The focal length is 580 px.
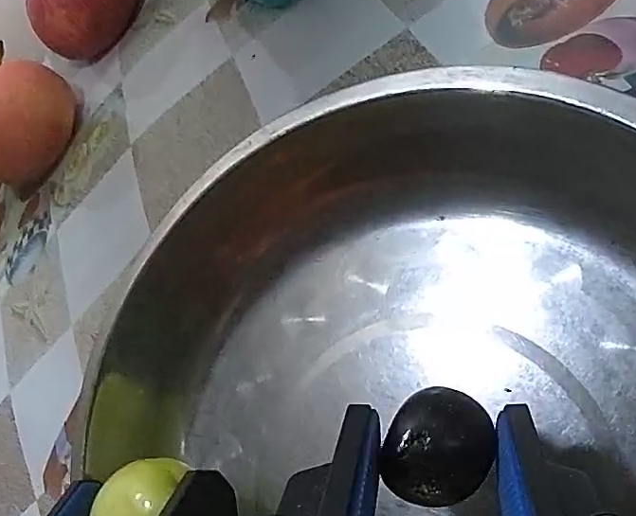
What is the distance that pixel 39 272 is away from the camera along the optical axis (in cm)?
29.9

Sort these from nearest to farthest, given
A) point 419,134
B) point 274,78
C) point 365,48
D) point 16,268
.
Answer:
point 419,134 < point 365,48 < point 274,78 < point 16,268

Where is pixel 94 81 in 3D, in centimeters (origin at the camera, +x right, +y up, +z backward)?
(-14.5, 11.0, -33.9)

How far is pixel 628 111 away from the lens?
0.116m

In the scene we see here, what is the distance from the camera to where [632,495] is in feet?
0.392

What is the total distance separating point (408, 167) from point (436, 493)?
95mm

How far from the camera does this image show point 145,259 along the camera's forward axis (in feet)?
0.632

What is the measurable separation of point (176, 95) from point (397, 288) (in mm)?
163

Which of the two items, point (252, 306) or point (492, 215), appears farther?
point (252, 306)

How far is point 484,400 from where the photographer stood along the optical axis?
14.9 cm

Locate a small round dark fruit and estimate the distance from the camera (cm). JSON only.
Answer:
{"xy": [436, 447], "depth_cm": 10.9}

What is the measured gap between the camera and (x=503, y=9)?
0.602 ft

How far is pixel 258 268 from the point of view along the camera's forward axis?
196 mm

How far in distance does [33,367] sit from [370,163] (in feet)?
0.705

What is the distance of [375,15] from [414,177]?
0.286ft

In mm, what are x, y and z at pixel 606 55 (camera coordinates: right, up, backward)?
(87, 64, -156)

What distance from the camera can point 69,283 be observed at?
277 millimetres
